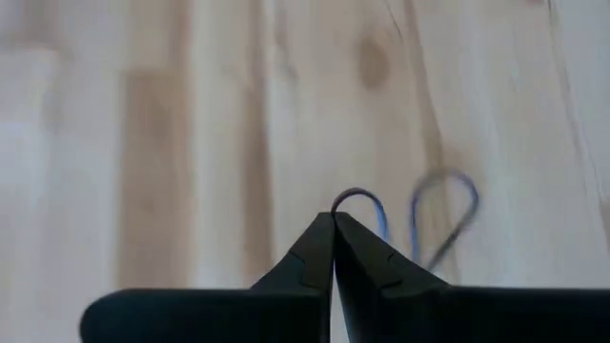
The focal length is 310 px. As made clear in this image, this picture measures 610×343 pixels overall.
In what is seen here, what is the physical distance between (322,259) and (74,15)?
0.221 metres

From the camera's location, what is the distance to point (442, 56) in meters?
0.183

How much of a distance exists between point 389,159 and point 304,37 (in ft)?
0.291

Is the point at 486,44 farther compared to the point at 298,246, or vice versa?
the point at 486,44

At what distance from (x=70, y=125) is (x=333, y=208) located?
0.159 meters

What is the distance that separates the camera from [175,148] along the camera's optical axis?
0.572ft

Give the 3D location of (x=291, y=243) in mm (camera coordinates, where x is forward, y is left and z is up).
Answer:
(166, 9, -37)

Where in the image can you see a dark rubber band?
(358, 198)

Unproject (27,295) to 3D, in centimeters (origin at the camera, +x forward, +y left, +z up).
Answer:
(16.2, 14.8, -6.5)

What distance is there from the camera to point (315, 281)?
60 mm

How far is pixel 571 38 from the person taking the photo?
7.24 inches

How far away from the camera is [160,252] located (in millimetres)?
166

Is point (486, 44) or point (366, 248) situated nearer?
point (366, 248)

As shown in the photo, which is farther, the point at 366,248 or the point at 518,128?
the point at 518,128

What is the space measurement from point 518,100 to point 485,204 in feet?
0.214

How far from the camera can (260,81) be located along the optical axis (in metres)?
0.181

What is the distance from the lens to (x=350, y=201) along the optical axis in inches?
6.68

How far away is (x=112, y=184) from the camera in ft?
0.562
